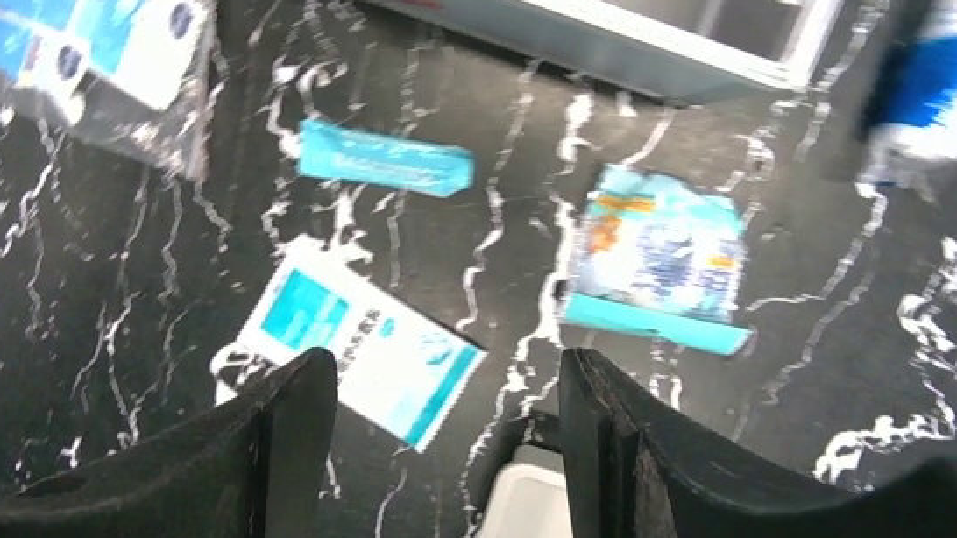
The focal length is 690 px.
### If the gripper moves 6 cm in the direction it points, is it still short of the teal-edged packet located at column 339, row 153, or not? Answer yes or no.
Yes.

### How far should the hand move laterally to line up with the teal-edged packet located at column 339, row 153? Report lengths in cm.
5.2 cm left.

